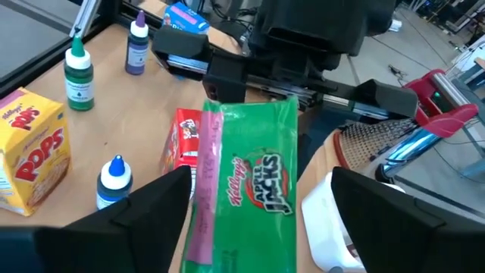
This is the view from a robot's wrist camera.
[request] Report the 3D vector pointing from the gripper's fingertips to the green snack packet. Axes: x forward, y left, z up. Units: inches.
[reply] -1.1, 0.4, -0.6
